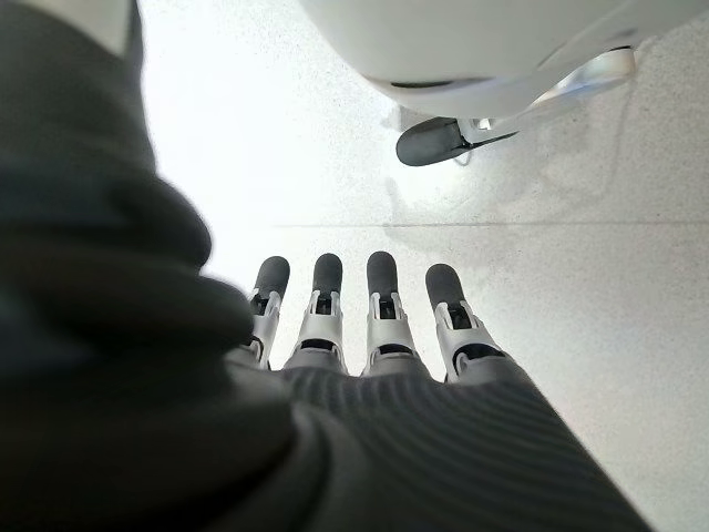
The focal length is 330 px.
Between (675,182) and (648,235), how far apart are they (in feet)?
0.243

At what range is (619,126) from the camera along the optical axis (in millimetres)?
426

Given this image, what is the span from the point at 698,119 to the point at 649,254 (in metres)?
0.178

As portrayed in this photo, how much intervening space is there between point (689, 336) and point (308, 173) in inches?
24.53

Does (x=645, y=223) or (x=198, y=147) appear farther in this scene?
(x=198, y=147)

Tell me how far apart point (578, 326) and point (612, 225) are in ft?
0.525

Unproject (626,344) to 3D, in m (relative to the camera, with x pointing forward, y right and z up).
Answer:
(0.504, 0.462, -0.116)

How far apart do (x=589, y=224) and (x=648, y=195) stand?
0.238 ft

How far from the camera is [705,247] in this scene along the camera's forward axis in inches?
16.96

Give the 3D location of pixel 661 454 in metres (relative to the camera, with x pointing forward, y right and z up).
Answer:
(0.533, 0.561, -0.312)

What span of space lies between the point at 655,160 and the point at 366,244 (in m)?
0.403

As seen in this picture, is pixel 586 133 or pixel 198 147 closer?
pixel 586 133

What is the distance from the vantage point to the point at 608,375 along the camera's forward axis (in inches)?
20.64

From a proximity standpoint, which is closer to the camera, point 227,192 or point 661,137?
point 661,137

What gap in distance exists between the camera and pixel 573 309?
0.514 meters

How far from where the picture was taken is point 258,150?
56.5 centimetres

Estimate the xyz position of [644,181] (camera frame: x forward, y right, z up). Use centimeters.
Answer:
(43.2, 42.1, 11.7)

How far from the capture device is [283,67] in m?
0.520

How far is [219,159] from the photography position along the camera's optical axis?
1.930 feet

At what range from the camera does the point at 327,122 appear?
1.737ft

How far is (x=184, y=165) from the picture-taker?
1.987 feet
